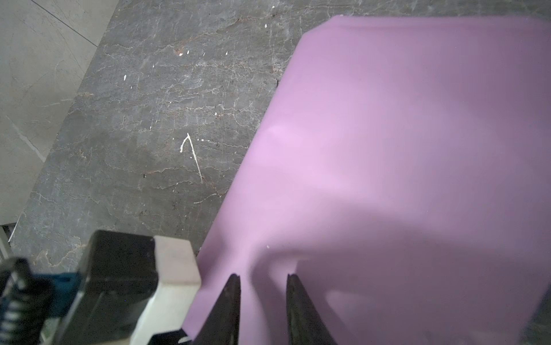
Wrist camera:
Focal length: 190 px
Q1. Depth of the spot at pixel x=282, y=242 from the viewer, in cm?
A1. 9.7 cm.

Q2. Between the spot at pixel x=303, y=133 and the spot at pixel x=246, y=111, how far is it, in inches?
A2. 5.6 in.

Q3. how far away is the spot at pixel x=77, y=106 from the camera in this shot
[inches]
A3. 15.2 in.

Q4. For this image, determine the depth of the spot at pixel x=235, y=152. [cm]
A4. 21.8 cm.

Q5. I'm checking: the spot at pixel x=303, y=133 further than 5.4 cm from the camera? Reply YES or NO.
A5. YES.

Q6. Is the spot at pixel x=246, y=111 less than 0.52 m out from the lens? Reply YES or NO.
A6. YES.

